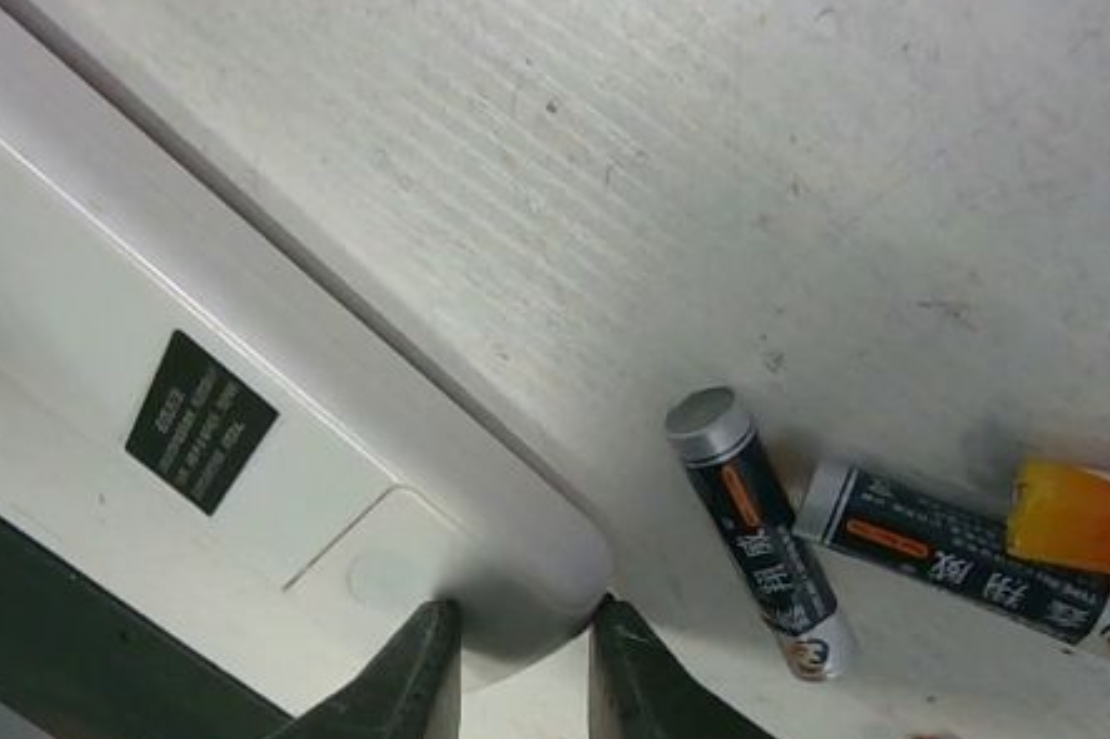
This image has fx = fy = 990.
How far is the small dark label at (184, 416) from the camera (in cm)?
13.5
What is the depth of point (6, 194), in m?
0.12
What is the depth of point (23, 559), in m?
0.25
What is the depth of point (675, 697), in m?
0.10
